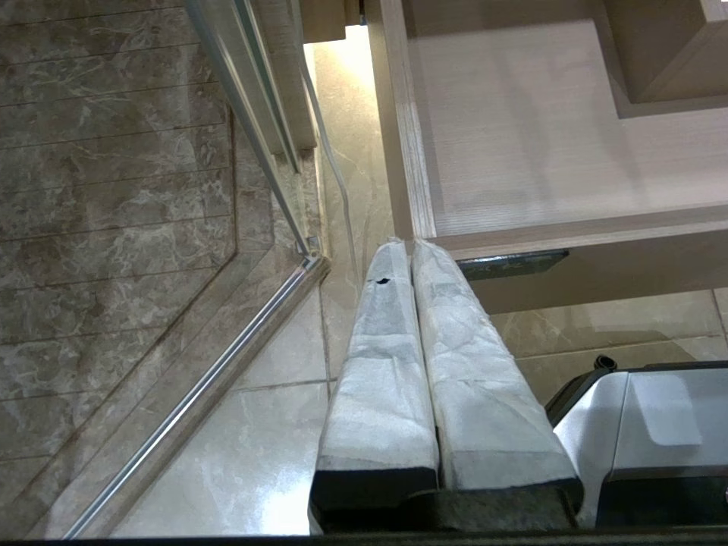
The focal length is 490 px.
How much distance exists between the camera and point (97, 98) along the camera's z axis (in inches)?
31.19

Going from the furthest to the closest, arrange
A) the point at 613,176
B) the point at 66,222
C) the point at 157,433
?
the point at 66,222 > the point at 157,433 > the point at 613,176

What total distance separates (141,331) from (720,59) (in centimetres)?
73.2

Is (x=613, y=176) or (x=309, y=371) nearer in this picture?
(x=613, y=176)

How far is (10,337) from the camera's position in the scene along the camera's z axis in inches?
26.64

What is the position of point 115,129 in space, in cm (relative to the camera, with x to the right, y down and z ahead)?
(-39.4, -22.8, 77.7)

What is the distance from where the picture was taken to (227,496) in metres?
0.642

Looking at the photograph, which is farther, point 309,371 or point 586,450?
point 309,371

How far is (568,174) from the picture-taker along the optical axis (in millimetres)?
492

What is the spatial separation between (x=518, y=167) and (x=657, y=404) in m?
0.258

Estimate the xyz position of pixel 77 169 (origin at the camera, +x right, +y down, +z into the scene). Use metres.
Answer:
(-0.443, -0.160, 0.757)

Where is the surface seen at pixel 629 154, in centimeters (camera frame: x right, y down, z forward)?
(26.9, -12.0, 49.7)

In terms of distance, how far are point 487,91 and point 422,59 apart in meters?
0.077

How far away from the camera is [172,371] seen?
664 millimetres

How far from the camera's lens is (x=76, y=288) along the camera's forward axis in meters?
0.696

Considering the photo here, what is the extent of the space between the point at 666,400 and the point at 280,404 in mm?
459

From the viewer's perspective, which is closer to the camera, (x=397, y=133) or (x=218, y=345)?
(x=397, y=133)

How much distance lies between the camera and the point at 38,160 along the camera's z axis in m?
0.761

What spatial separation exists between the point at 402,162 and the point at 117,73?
2.146 ft

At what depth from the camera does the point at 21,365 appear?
2.187ft

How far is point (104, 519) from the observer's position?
611mm

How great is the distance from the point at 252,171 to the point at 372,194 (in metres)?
0.190

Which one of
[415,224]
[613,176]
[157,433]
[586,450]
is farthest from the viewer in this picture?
[157,433]
